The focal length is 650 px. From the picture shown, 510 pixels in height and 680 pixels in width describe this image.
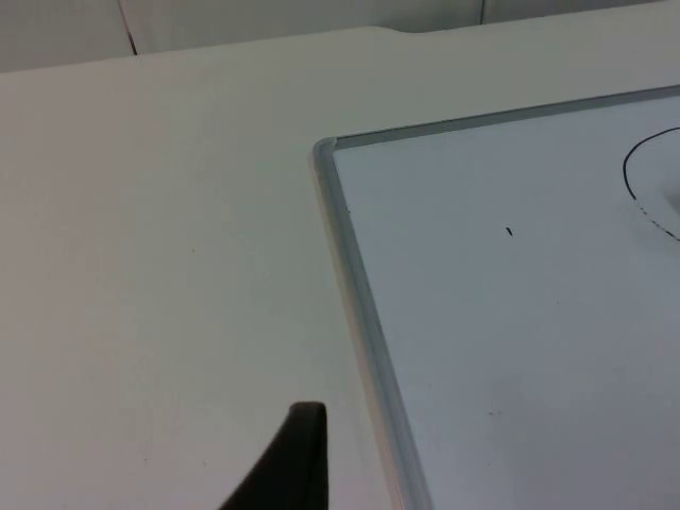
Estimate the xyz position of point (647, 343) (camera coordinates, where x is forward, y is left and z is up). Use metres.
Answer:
(0.449, -0.207, -0.053)

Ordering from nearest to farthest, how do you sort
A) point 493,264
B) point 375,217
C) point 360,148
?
1. point 493,264
2. point 375,217
3. point 360,148

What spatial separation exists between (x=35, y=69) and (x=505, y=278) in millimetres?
535

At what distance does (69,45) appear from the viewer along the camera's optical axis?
0.70 m

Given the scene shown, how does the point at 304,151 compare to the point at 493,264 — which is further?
the point at 304,151

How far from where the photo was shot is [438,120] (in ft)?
2.04

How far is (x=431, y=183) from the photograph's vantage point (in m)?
0.56

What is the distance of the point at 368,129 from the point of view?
2.025ft

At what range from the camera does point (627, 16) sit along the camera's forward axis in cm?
74.6

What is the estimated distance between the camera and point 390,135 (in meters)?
0.60

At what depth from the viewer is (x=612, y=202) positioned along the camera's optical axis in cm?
53.9

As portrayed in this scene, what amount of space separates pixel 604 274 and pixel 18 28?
2.018 ft

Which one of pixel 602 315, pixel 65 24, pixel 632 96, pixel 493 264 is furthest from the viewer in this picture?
pixel 65 24

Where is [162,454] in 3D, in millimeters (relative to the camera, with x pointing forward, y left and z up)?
(404, 112, -116)

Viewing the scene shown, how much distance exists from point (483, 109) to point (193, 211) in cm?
29.5

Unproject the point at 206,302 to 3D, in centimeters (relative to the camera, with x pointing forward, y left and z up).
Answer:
(48.2, 10.2, -2.6)

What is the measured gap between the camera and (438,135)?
1.977ft

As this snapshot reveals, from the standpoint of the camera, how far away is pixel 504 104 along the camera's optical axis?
2.092ft

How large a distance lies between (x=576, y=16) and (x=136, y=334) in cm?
59.8

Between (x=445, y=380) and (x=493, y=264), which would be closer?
(x=445, y=380)

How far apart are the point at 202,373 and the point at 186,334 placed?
3.6 cm

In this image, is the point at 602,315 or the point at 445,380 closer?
the point at 445,380

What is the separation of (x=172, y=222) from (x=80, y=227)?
0.07 m
